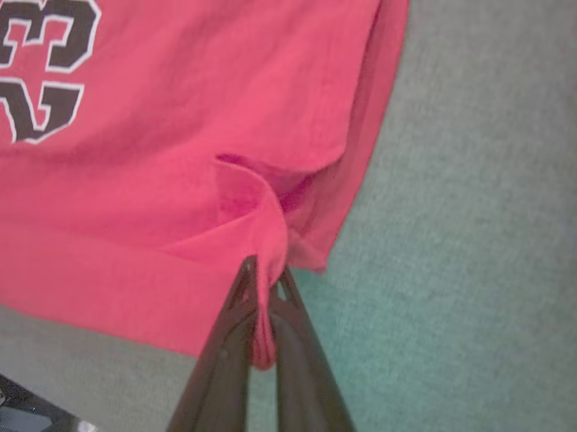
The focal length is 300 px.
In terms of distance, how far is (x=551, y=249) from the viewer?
123 mm

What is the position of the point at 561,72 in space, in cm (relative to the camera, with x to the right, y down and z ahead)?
(10.9, -5.7, 12.7)

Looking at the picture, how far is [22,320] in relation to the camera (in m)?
0.163

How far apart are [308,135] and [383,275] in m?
0.069

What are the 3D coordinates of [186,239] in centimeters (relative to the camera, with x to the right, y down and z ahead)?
(-4.7, 1.0, 13.1)

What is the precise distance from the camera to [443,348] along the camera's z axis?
0.128 metres

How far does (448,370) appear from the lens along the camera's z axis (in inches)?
5.01

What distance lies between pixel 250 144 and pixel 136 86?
63 mm

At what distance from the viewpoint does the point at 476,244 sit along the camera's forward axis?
0.126 meters

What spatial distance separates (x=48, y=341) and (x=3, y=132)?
126 millimetres

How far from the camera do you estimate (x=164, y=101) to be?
13.8 cm

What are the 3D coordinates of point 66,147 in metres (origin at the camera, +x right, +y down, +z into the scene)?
(-0.112, -0.035, 0.141)

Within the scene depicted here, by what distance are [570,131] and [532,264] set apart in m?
0.055

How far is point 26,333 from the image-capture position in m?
0.164

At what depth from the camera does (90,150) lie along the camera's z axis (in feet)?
0.464

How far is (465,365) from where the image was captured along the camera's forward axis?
0.415 ft

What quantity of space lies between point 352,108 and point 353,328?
96 millimetres

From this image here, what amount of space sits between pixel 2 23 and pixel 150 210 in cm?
15.2
